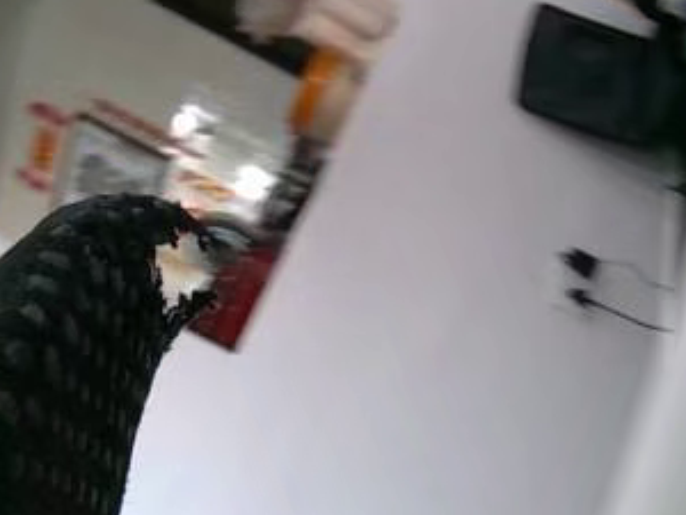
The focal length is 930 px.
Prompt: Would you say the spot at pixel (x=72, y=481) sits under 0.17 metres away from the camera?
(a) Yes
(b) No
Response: a

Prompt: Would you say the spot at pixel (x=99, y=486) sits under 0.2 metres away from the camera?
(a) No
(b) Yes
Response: b

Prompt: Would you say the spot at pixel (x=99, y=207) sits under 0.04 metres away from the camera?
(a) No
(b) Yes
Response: a

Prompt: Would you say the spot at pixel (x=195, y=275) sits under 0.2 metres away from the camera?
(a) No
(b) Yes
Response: b

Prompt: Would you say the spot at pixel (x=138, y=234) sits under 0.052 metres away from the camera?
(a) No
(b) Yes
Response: a

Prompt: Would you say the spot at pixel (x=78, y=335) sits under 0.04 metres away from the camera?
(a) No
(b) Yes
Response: a

